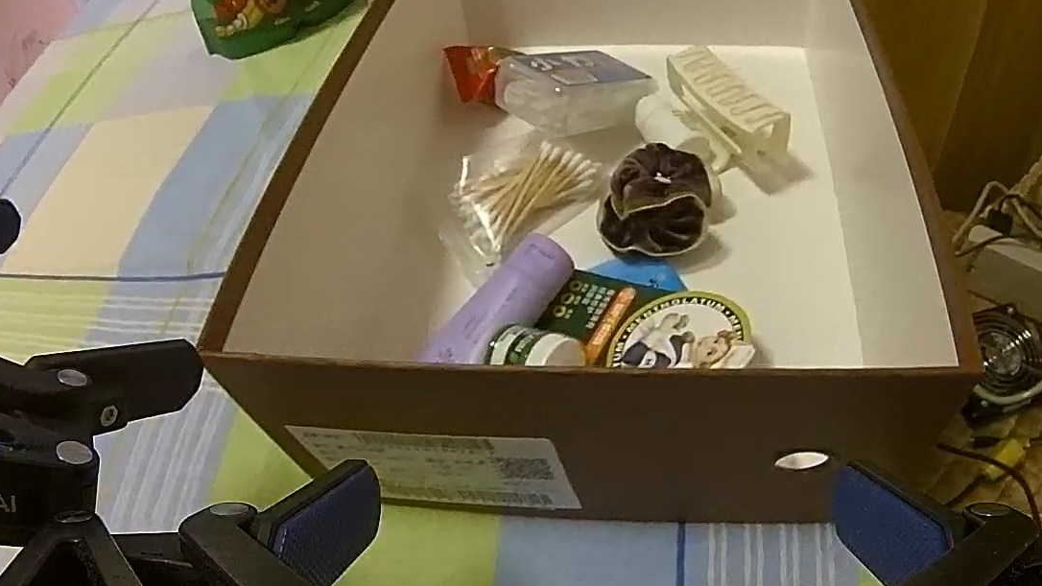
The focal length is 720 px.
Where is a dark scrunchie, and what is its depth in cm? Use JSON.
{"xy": [660, 196], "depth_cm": 33.2}
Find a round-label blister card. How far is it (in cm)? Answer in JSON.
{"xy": [670, 336], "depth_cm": 30.5}
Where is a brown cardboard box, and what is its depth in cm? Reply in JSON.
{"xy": [603, 408], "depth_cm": 20.1}
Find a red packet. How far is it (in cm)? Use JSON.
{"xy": [473, 71], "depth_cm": 41.9}
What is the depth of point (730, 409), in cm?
19.7
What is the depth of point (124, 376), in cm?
13.5
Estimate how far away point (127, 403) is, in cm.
13.5
